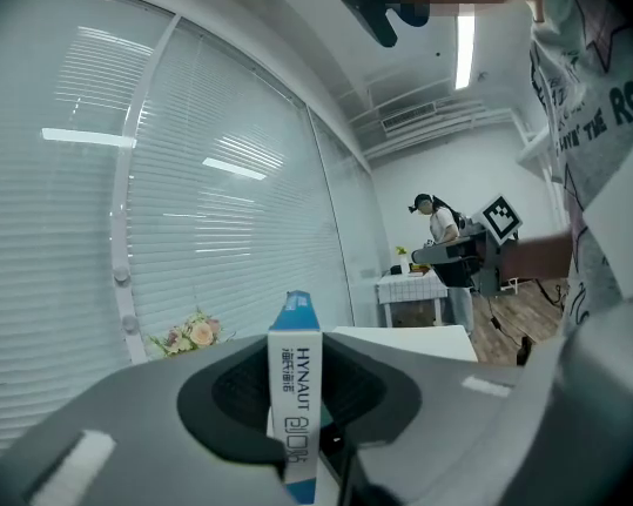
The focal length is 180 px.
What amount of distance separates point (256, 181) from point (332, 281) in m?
0.659

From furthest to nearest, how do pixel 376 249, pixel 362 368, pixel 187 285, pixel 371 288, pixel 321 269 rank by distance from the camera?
pixel 376 249
pixel 371 288
pixel 321 269
pixel 187 285
pixel 362 368

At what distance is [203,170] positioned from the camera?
0.434 meters

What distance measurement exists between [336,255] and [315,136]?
0.911m

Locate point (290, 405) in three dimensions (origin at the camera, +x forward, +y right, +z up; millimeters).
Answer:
(76, -11, -81)

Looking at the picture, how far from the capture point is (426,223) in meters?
2.868

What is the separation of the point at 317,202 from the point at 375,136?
2942 mm

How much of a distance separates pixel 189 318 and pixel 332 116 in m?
2.391

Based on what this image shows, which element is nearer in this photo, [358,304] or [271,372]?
[271,372]

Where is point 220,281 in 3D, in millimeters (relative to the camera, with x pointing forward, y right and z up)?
(444, -265, -81)

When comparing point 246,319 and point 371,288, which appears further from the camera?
point 371,288

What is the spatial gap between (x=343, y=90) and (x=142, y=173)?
308.8 cm

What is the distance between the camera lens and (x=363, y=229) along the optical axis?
1758 mm

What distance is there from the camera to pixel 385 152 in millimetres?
2974

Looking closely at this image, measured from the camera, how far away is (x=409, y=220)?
9.786 feet

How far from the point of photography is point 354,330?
880mm

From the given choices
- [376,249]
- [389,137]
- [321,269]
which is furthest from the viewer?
[389,137]

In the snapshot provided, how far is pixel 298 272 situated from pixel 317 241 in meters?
0.246

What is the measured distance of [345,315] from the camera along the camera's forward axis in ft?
3.543

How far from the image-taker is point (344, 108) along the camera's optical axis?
97.77 inches

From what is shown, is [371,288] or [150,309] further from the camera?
[371,288]

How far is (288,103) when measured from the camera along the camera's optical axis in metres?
0.978

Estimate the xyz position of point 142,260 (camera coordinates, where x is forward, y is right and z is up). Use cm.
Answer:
(27.7, -37.1, -1.9)
